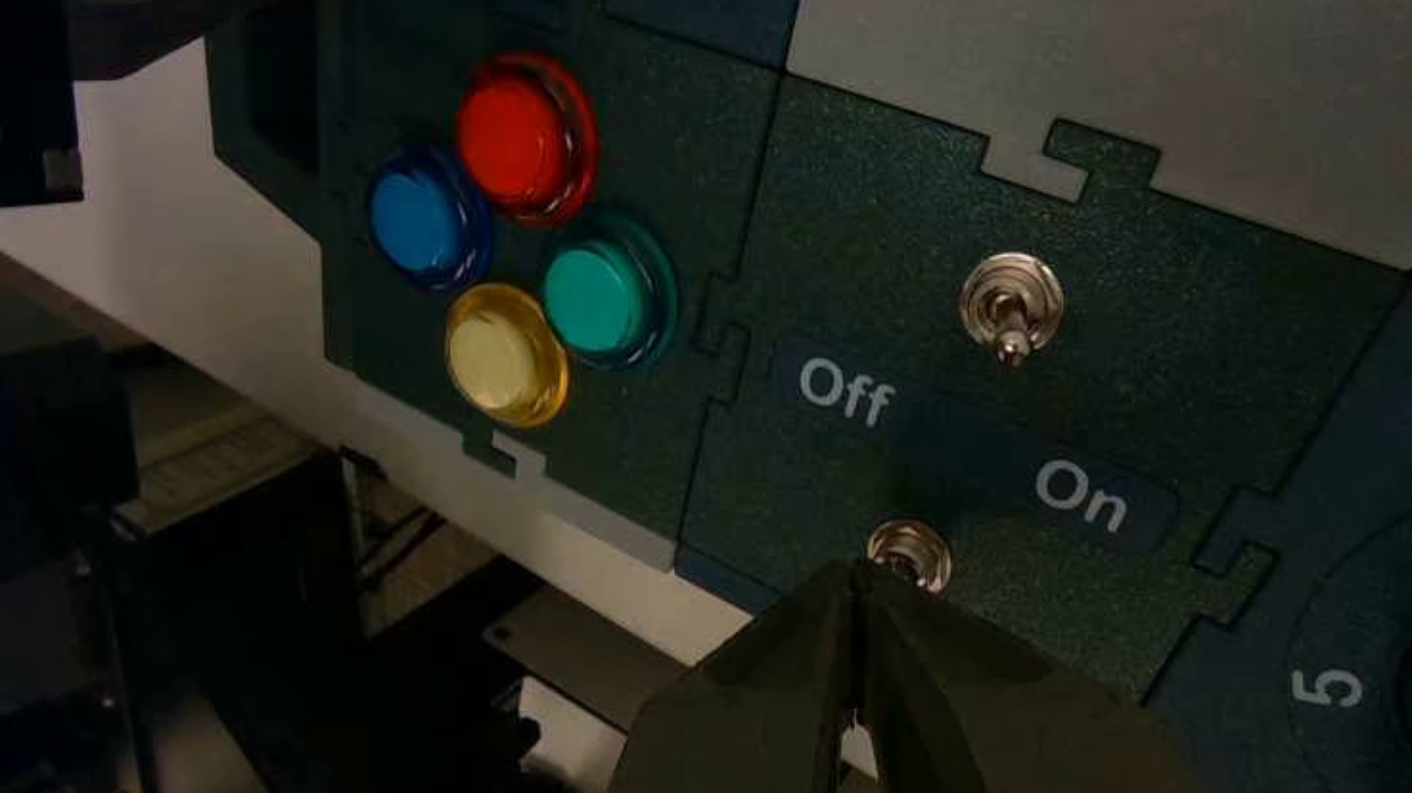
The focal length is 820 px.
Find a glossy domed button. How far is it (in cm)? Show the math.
Pixel: (516, 136)
Opposite edges: (527, 52), (527, 225)
Size in the image = 225 − 52 = 173 px
Physical size ≈ 3.2 cm
Depth = focal length × physical size ÷ size in the image = 820 × 3.2 ÷ 173 = 15.2 cm
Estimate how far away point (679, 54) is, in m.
0.14
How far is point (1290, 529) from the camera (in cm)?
13.0
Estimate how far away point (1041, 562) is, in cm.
15.0
